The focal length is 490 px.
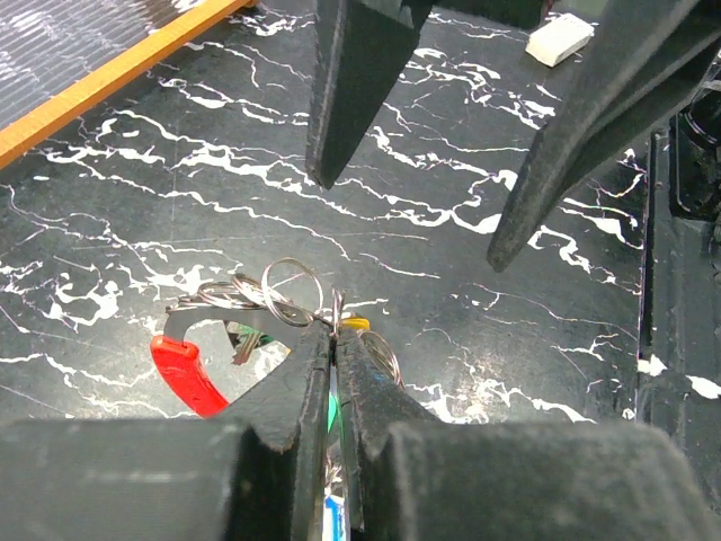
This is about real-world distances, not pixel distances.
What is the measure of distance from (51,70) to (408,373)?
1.170 feet

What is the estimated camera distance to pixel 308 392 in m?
0.090

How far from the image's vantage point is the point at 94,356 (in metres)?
0.271

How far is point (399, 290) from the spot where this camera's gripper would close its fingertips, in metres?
0.166

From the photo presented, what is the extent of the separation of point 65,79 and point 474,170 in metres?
0.322

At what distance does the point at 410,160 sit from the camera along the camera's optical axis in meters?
0.368

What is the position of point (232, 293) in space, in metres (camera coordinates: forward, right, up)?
(0.145, -0.038, -0.007)

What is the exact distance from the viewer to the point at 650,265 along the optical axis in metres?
0.343

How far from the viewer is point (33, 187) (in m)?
0.324

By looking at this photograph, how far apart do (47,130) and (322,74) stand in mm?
281

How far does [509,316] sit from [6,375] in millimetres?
297

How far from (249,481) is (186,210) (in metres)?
0.314

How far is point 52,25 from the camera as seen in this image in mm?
401

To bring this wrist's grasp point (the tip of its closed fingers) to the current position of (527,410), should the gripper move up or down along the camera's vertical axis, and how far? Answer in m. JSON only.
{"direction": "down", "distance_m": 0.061}

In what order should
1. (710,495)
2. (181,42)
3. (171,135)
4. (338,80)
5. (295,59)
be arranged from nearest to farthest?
(338,80) < (710,495) < (171,135) < (181,42) < (295,59)

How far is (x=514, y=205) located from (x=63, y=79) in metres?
0.383

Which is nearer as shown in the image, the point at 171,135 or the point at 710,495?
the point at 710,495

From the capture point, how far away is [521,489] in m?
0.031

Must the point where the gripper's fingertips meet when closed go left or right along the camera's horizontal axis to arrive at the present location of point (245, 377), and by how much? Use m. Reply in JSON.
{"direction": "left", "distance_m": 0.057}

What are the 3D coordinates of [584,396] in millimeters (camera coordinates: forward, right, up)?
(287, 130, -73)

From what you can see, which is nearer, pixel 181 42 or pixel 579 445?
pixel 579 445

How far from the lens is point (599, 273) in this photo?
0.332 m

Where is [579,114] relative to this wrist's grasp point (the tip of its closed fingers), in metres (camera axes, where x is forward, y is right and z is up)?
(-0.037, 0.058, 0.054)

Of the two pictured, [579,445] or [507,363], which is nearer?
[579,445]

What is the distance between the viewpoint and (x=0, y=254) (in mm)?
297

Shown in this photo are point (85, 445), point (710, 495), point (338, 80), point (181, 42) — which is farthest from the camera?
point (181, 42)

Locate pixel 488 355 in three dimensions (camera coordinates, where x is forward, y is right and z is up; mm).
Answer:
(295, 76, -51)
